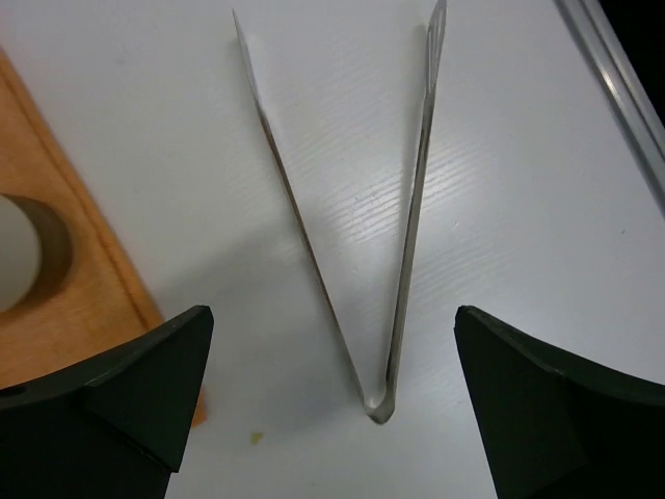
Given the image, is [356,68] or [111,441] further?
[356,68]

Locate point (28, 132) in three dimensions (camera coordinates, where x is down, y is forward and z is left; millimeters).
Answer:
(-78, 259, 200)

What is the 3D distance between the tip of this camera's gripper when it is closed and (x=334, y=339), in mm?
138

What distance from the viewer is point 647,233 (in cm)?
28.9

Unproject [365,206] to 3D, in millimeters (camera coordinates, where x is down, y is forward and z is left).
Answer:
(-33, 280, -17)

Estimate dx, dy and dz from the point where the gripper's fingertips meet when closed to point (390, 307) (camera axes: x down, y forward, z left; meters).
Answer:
(0.015, 0.134, -0.037)

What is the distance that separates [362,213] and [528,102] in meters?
0.140

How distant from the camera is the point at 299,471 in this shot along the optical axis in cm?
28.3

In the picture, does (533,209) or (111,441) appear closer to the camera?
(111,441)

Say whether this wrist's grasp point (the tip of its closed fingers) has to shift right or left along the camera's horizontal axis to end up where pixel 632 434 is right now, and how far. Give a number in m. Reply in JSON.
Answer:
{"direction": "right", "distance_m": 0.047}

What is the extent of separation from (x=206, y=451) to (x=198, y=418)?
26mm

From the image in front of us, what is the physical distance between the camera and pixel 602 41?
0.283m

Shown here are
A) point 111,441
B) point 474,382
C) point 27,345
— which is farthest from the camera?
point 27,345

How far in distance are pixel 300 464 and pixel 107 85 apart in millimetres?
289

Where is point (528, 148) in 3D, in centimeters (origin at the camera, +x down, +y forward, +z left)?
(-7.4, 28.4, -13.1)

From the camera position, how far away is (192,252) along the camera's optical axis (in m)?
0.275

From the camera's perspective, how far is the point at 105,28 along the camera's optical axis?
10.57 inches

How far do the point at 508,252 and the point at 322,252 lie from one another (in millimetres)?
130

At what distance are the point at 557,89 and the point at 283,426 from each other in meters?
0.303

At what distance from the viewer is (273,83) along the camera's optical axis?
0.275 metres

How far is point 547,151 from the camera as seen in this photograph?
284mm

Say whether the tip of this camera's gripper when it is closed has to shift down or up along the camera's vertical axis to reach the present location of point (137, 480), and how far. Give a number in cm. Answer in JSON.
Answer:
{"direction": "down", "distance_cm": 3.1}

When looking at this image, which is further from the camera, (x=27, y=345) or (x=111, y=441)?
(x=27, y=345)

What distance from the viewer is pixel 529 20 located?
28.1 centimetres

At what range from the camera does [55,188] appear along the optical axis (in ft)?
0.851

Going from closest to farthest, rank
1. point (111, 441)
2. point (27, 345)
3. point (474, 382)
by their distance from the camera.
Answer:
point (111, 441) → point (474, 382) → point (27, 345)

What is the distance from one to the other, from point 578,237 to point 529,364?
0.235 metres
